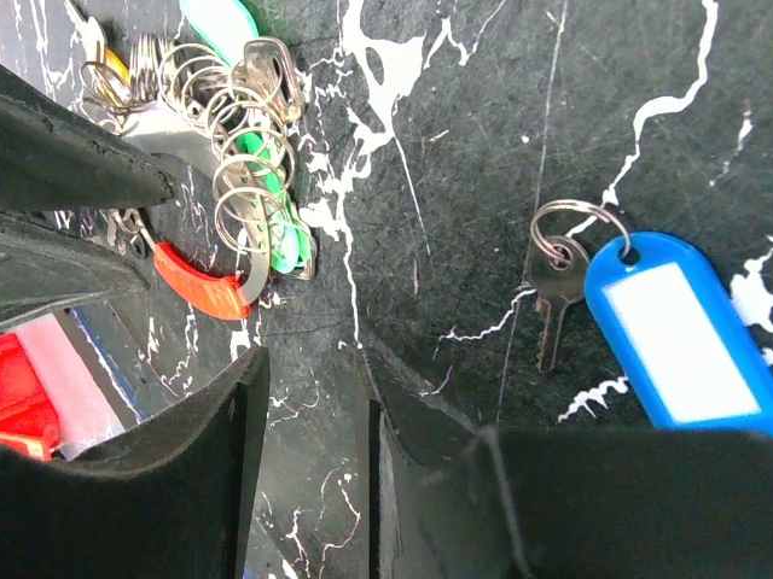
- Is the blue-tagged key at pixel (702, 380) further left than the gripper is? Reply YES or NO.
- NO.
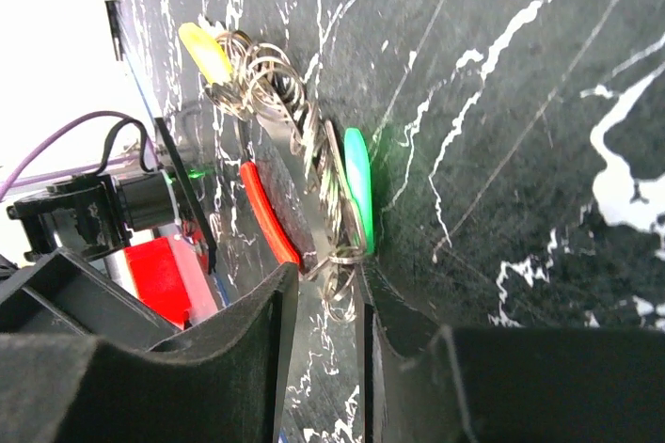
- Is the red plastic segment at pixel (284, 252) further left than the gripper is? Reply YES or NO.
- YES.
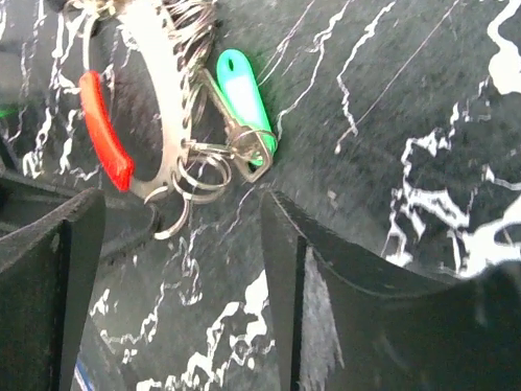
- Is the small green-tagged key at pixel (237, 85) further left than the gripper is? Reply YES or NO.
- NO.
